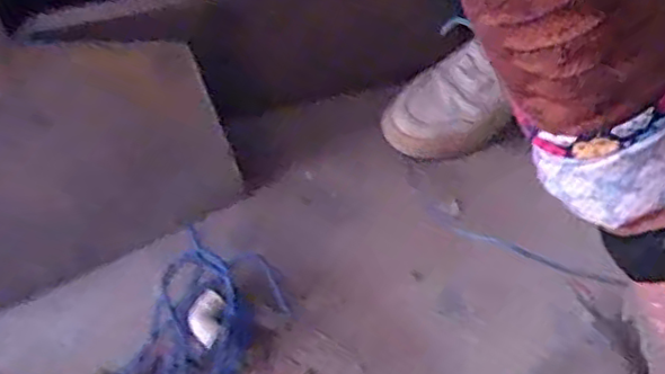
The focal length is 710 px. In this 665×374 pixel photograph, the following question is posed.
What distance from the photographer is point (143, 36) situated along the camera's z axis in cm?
55.0

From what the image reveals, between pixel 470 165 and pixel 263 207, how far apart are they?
0.178 metres

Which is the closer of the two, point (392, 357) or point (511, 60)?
point (511, 60)

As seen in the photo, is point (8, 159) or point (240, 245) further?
point (240, 245)

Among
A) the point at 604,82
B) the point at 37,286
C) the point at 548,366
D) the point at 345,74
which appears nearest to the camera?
the point at 604,82

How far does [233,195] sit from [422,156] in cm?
16.1

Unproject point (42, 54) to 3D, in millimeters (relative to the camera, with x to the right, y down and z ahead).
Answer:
(-206, -96, 527)

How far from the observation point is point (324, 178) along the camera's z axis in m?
0.623

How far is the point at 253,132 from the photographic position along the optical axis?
60.3 cm

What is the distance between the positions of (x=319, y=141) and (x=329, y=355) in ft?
0.629

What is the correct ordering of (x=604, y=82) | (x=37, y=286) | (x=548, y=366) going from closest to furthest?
(x=604, y=82), (x=548, y=366), (x=37, y=286)

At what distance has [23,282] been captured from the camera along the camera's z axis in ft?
1.830

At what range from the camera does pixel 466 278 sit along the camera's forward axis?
0.543 m

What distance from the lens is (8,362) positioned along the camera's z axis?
0.537m

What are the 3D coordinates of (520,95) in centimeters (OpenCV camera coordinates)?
(7.7, -3.8, 28.4)

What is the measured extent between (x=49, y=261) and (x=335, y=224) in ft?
0.716

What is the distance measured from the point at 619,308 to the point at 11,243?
446mm

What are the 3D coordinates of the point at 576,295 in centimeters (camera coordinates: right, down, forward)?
(18.2, 8.1, 52.0)

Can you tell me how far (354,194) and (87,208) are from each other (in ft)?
0.691

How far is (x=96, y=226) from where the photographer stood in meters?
0.576

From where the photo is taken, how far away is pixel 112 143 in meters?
0.565

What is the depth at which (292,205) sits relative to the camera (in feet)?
2.013

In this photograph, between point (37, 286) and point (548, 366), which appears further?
point (37, 286)
